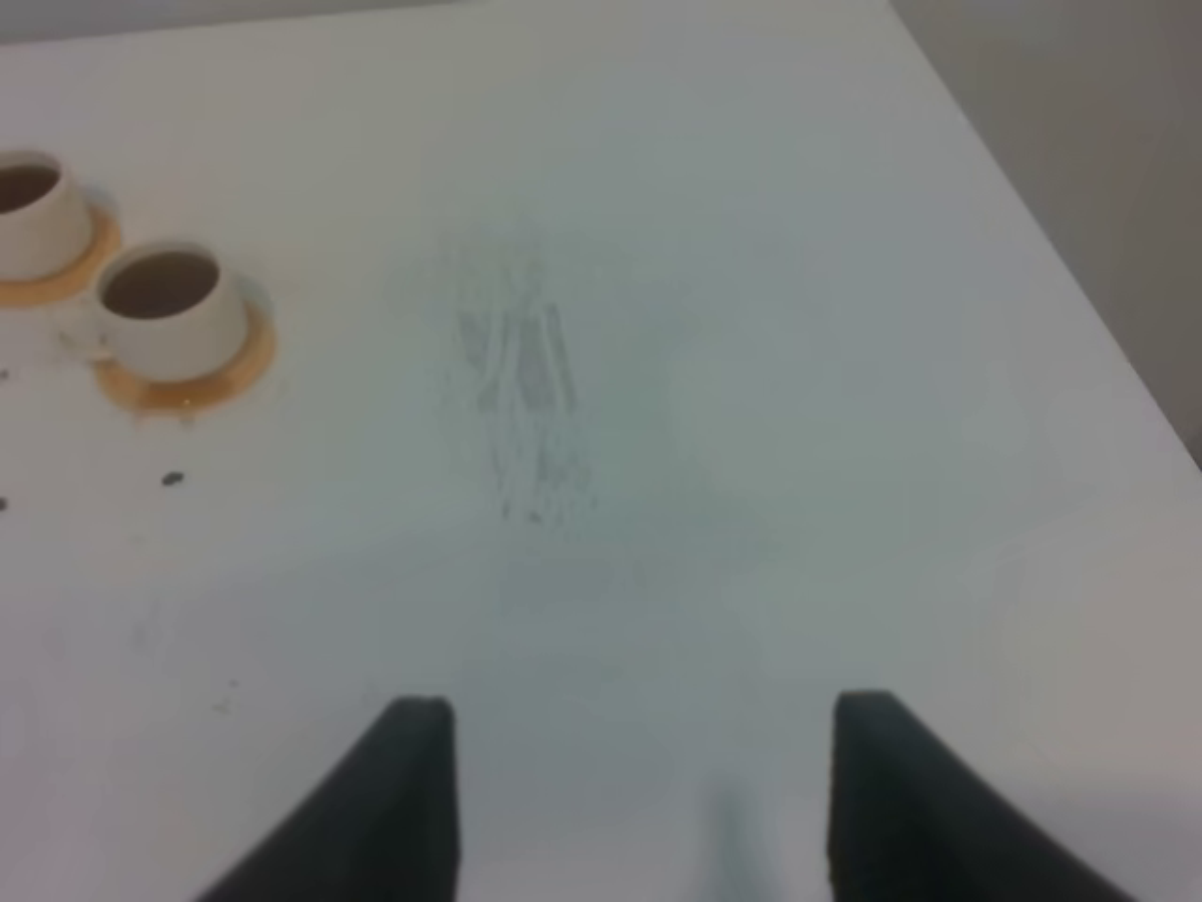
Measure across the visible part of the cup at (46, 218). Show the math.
Actual size ≈ 5.7 cm
Opposite edges: (46, 155), (46, 277)
Apparent size = 277 - 155 = 122 px
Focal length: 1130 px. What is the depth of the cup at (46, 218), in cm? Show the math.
Depth = focal length × actual size / apparent size = 1130 × 5.7 / 122 = 52.8 cm
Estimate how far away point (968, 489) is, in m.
0.450
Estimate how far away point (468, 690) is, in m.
0.394
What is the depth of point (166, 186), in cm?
57.5
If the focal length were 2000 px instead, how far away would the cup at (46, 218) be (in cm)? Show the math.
Depth = focal length × actual size / apparent size = 2000 × 5.7 / 122 = 93.4 cm
